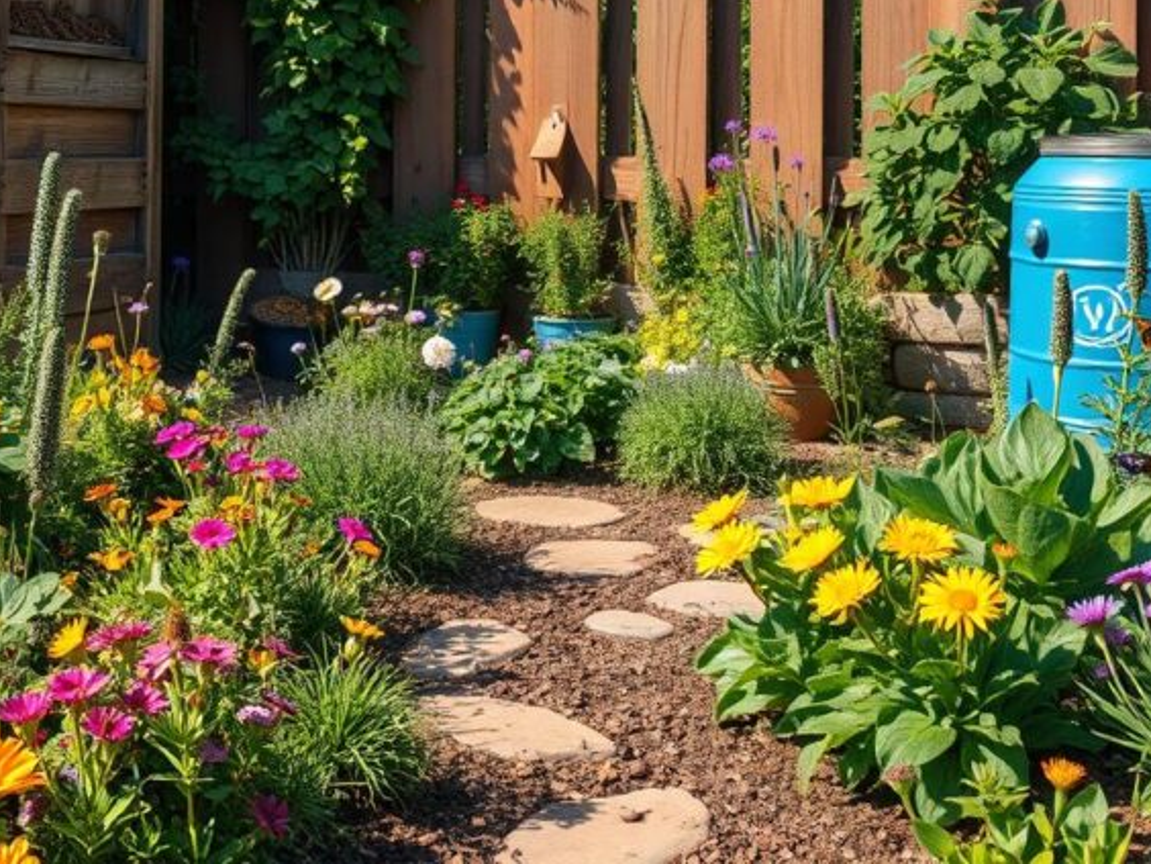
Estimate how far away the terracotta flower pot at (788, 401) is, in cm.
489.5
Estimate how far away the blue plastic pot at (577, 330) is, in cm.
570.3
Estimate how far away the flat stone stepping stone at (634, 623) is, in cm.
302.3
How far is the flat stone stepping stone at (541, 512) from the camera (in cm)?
401.2
